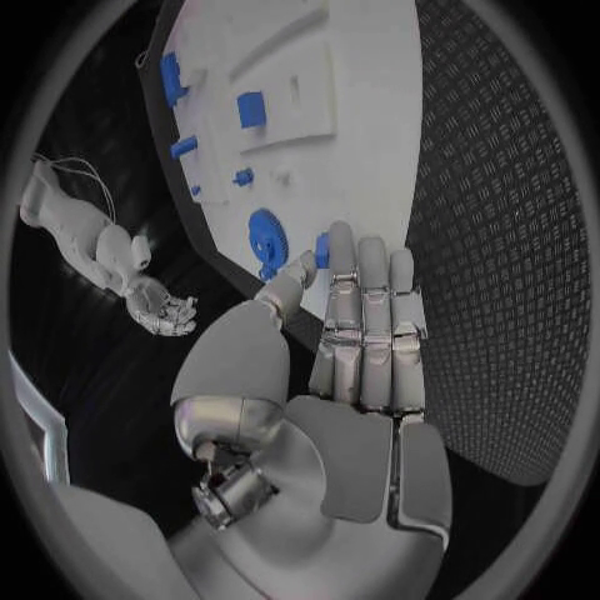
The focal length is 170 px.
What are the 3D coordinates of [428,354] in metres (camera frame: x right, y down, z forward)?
(0.118, 0.040, 0.130)

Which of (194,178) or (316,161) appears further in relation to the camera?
(194,178)

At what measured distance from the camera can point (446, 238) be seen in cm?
8.0

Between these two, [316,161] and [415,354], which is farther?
[316,161]

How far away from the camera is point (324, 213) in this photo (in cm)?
13.1

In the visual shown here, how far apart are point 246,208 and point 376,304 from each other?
0.603 ft

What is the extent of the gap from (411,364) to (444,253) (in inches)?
2.46

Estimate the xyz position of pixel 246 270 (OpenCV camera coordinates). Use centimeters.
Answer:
(-10.9, -4.7, 31.9)

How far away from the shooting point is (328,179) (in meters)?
0.112

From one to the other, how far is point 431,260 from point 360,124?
8.4 cm

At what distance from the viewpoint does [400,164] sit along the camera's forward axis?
0.253ft

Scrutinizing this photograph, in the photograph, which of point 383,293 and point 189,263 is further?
point 189,263

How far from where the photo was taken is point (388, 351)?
0.085 m

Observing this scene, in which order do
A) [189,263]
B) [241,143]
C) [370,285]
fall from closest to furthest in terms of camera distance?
[370,285] → [241,143] → [189,263]

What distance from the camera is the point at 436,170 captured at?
0.218 ft

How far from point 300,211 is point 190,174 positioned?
250 millimetres

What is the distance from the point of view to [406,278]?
3.71 inches

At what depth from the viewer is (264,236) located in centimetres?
18.0

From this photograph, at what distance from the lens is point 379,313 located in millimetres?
92

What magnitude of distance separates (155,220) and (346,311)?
124.6 centimetres

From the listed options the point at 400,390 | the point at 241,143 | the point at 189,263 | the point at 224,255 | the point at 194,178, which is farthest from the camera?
the point at 189,263

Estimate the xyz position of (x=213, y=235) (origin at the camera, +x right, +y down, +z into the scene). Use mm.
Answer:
(-203, -118, 343)

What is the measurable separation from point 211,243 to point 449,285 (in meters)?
0.466
